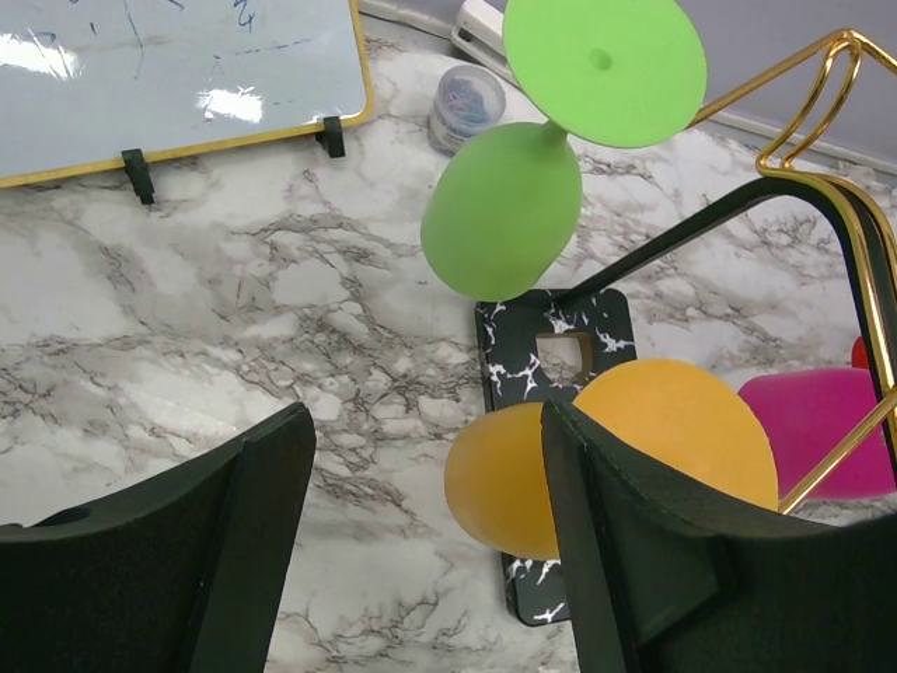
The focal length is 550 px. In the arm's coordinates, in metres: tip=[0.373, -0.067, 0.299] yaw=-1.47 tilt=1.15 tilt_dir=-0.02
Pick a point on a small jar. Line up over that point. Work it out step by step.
Small jar: pixel (468, 104)
Going straight down, the gripper lands at: (342, 462)
Gap right in the picture ≈ 0.088 m
Gap up in the picture ≈ 0.295 m
Picture right, in the arm's axes = (cos(yaw), sin(yaw)) = (cos(-1.47), sin(-1.47)) = (0.101, -0.995)
Picture up, in the arm's axes = (-sin(yaw), cos(yaw)) = (0.995, 0.101)
Move = gap right × picture right + gap up × picture up = 0.088 × (0.101, -0.995) + 0.295 × (0.995, 0.101) = (0.302, -0.058) m
Target = tip + move = (0.373, -0.067) + (0.302, -0.058) = (0.675, -0.125) m
Distance to move = √(0.302² + (-0.058)²) = 0.308 m
Lined up before moving (within 0.02 m)? 0.308 ≥ 0.02, so no
